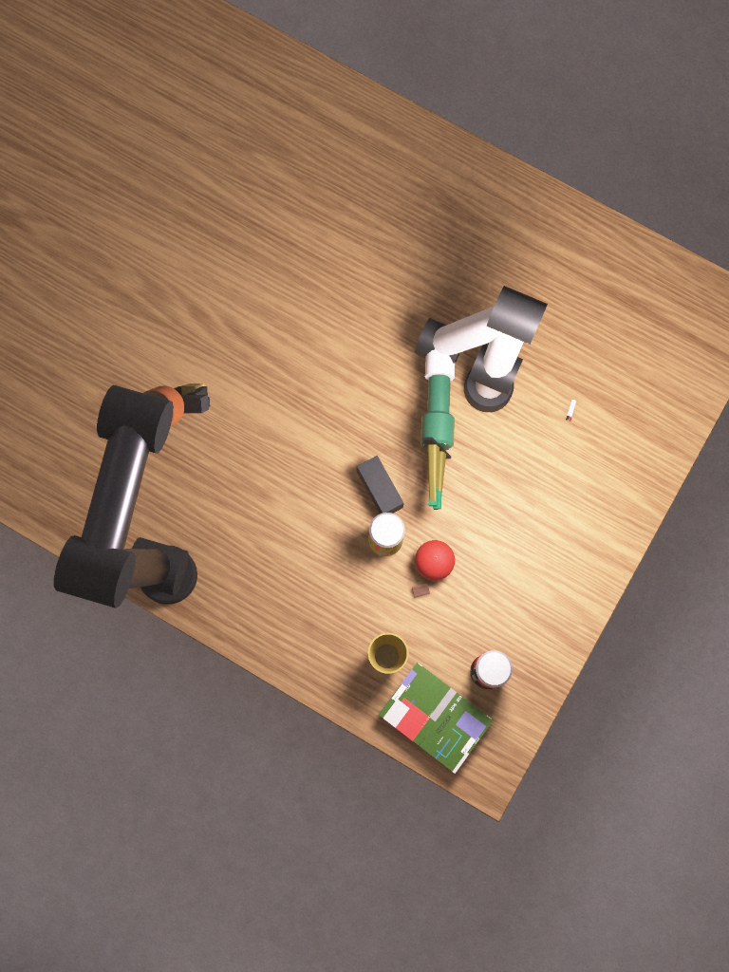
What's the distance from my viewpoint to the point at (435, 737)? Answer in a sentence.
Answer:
Seen from the camera, the point at (435, 737) lies at a depth of 2.18 m.
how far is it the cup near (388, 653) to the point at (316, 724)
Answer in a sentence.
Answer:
The estimated distance from the point at (316, 724) to the cup near (388, 653) is 0.72 m.
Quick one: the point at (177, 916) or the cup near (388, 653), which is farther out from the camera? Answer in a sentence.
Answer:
Between the cup near (388, 653) and the point at (177, 916), the one lying at greater depth is the point at (177, 916).
